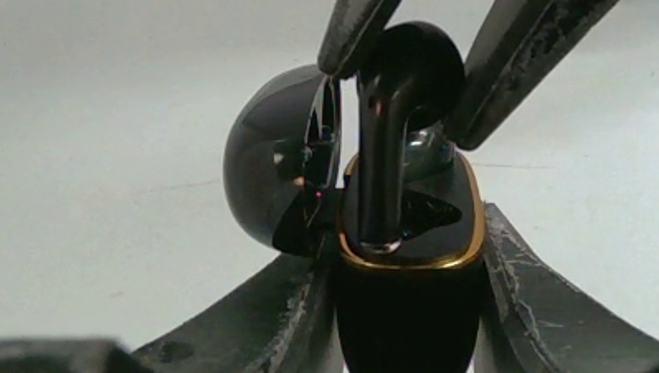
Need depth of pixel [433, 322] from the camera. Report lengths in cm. ~10.2 cm.
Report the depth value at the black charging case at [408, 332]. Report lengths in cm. ~10.2 cm.
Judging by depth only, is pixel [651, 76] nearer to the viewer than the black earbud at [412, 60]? Nope.
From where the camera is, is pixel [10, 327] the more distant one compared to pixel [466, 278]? Yep.
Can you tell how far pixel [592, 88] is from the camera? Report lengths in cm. ~44.3 cm.
